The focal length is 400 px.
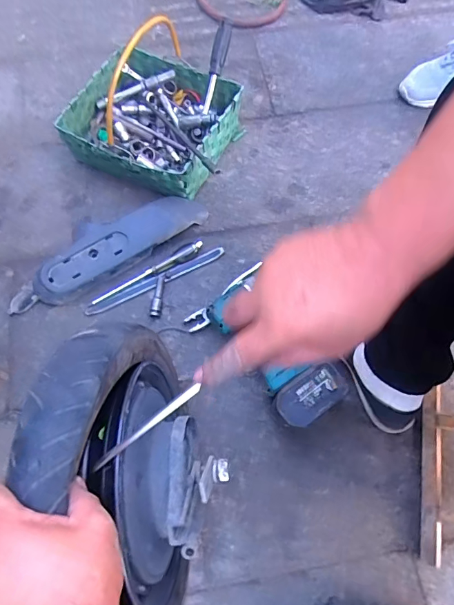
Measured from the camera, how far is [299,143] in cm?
94.3

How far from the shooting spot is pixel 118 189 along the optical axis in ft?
2.92

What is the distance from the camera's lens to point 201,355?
734 millimetres

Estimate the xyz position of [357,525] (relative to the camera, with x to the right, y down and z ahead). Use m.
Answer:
(0.202, 0.345, 0.626)

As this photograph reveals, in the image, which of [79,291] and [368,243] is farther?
[79,291]

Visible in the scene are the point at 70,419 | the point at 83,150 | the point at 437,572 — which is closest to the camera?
the point at 70,419

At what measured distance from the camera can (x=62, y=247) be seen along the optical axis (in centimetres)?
83.7

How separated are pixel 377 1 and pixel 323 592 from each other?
1.43 m

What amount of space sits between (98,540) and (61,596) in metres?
0.04

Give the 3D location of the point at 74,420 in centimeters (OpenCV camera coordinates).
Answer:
(-12.8, 9.9, 34.0)

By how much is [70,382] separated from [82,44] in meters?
1.08

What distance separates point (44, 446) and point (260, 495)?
420 millimetres

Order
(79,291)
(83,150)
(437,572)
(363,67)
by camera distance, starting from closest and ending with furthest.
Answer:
(437,572), (79,291), (83,150), (363,67)

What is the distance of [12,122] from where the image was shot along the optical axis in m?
0.98

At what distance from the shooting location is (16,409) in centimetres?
71.1

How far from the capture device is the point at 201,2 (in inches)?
45.49

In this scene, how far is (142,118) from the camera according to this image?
36.00 inches

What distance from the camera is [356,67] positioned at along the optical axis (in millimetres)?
1065

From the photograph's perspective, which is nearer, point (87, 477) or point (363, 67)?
point (87, 477)

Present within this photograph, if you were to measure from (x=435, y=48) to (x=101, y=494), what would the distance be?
1298 millimetres

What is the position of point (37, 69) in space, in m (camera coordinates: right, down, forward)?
(-0.490, -0.604, 1.047)

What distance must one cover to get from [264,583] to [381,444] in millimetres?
279

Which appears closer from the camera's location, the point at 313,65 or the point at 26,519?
the point at 26,519
